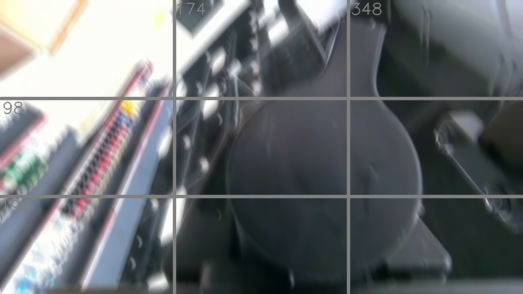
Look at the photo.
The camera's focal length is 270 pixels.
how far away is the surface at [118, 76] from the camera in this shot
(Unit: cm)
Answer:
87.9 cm.
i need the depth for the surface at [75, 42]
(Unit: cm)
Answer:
68.4 cm.
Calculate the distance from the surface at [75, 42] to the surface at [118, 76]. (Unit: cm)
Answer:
19.9 cm.
